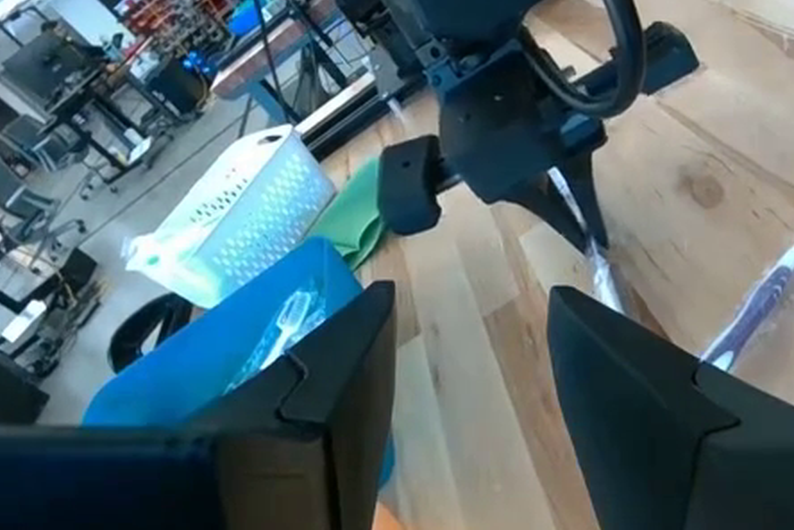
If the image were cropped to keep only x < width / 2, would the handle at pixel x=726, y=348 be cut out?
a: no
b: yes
b: yes
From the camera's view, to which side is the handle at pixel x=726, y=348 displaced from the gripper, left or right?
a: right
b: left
a: right
